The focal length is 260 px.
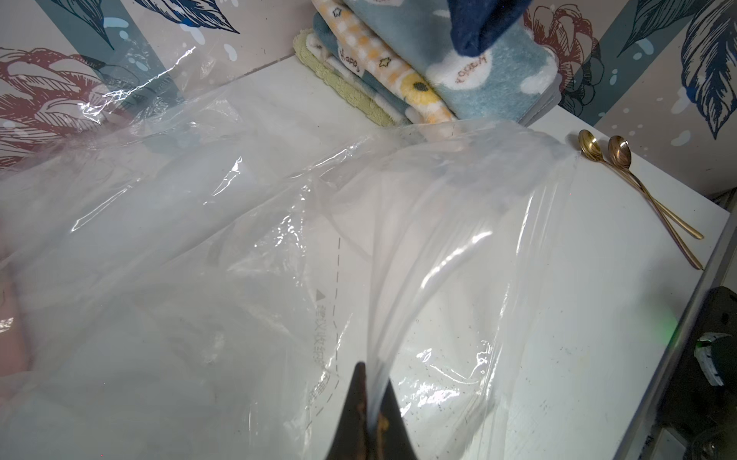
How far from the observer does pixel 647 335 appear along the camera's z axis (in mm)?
299

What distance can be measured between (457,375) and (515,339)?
0.260 feet

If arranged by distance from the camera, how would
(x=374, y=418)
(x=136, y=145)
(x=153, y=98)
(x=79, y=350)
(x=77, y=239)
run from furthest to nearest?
1. (x=153, y=98)
2. (x=136, y=145)
3. (x=77, y=239)
4. (x=79, y=350)
5. (x=374, y=418)

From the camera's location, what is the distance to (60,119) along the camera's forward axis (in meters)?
0.379

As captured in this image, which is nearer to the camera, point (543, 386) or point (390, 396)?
point (390, 396)

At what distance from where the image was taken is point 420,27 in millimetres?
303

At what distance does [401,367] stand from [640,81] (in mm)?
598

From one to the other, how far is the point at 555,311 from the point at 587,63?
0.460 m

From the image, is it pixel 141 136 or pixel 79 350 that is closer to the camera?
pixel 79 350

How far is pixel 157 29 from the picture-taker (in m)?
0.394

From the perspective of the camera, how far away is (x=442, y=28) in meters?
0.304

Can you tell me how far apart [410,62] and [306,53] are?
0.254m

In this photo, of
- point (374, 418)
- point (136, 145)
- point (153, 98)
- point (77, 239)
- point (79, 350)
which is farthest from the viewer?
point (153, 98)

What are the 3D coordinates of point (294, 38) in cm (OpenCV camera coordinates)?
(-13.4, -32.5, 47.8)

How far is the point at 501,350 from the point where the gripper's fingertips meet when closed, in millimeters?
249

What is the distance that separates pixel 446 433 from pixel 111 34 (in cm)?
63.3

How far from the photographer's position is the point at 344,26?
1.163 feet

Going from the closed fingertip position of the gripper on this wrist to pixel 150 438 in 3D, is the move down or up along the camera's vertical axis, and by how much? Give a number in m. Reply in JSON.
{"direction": "down", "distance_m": 0.130}

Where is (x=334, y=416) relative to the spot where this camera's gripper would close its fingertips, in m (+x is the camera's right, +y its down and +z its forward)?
(-0.031, 0.120, 0.150)

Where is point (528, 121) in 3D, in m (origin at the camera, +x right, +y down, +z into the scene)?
(0.198, -0.119, 0.316)

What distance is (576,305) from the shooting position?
0.310 metres

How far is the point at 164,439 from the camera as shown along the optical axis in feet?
0.761

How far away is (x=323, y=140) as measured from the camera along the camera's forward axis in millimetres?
403

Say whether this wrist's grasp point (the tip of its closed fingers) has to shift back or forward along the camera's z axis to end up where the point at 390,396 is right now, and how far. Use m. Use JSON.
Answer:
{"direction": "back", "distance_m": 0.020}

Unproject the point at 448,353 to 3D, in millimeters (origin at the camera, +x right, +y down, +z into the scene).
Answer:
(87, 128, 275)

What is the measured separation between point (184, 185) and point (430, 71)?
1.138ft

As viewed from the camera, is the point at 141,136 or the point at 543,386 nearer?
the point at 543,386
